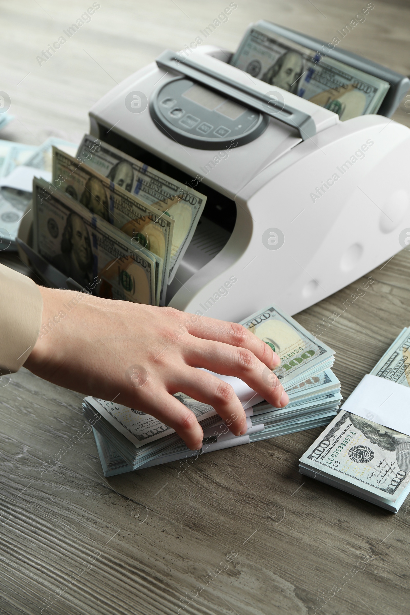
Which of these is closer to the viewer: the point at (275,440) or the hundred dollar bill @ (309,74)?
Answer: point at (275,440)
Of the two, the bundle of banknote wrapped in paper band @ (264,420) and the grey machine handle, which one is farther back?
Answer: grey machine handle
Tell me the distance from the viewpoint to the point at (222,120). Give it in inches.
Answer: 24.4
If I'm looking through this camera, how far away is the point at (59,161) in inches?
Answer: 25.4
